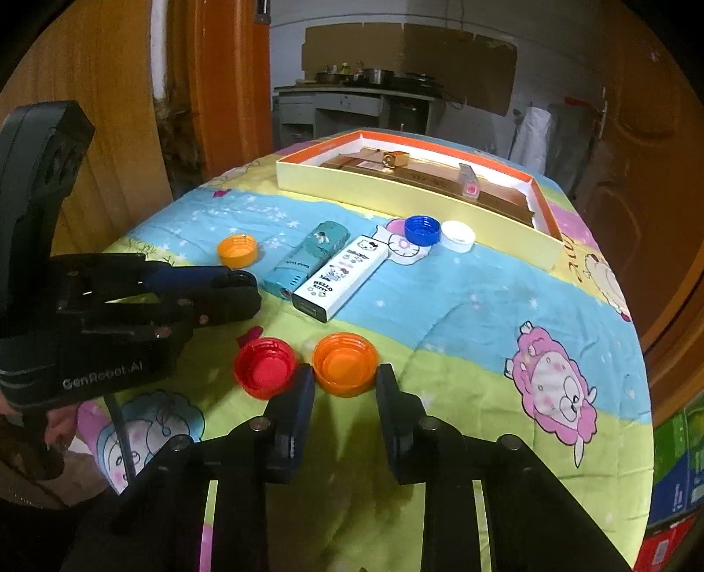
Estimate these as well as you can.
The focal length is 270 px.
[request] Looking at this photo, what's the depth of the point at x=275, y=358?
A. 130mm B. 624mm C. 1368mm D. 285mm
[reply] A
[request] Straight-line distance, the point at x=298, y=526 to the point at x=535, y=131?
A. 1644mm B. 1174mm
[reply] A
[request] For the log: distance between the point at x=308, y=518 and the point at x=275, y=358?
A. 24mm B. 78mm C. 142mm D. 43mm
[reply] B
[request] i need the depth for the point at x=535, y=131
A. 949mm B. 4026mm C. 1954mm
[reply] A
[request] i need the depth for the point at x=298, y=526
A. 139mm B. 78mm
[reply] B
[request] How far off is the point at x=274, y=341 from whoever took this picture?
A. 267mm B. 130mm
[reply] B
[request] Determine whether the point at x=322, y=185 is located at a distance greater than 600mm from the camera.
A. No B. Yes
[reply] A
